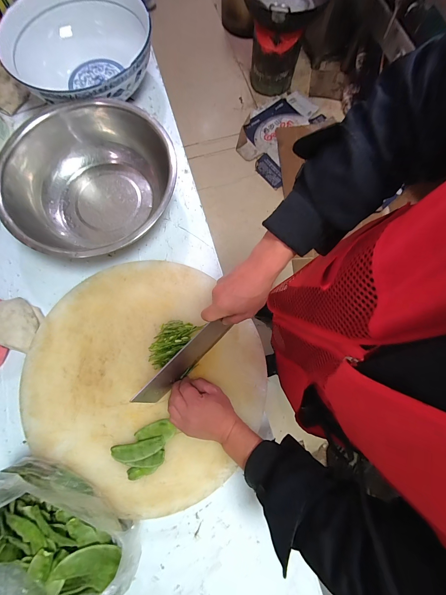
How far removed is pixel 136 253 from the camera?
1.946 feet

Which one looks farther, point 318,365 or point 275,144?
point 275,144

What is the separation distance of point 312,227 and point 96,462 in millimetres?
530

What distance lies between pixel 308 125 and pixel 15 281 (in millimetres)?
1984

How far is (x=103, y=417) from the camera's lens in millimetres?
467

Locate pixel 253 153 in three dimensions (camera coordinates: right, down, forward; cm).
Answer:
(20.9, -98.9, 174.7)

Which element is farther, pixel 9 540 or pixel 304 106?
pixel 304 106

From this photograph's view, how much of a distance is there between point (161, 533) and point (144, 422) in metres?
0.206

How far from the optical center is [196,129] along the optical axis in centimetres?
179.8

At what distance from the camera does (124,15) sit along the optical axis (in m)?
0.685

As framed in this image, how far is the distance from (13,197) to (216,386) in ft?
1.885

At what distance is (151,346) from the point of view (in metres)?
0.495

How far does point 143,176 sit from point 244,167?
127.0cm

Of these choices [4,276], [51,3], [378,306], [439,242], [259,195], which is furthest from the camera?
[259,195]

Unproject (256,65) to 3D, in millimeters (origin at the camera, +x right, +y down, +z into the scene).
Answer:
(229, -1612, 1780)

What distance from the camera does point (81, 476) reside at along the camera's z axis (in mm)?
439

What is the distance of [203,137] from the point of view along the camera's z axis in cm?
179.5

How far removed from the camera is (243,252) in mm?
1544

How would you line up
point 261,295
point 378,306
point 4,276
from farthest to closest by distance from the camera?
point 4,276, point 261,295, point 378,306

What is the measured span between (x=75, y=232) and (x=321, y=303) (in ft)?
1.890

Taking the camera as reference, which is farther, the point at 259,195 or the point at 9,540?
the point at 259,195

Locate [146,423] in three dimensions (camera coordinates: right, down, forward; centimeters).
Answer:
(-14.2, 23.3, 46.2)

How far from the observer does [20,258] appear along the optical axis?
59.1 cm
